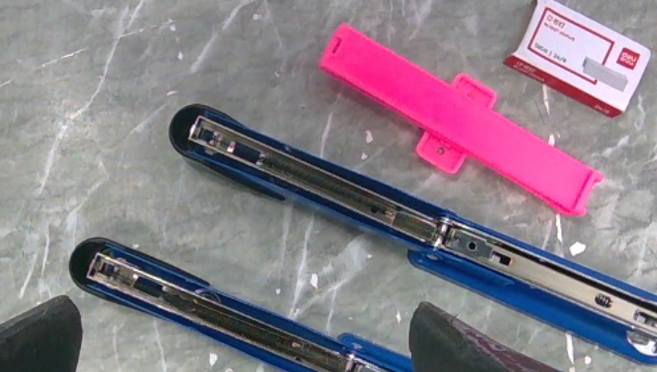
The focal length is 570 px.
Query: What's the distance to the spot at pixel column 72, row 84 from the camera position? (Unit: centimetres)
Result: 29.9
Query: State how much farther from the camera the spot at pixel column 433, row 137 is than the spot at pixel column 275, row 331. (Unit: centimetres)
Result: 4.1
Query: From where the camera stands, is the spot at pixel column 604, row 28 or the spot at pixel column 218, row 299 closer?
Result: spot at pixel column 218, row 299
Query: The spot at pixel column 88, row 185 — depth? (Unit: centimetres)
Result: 29.3
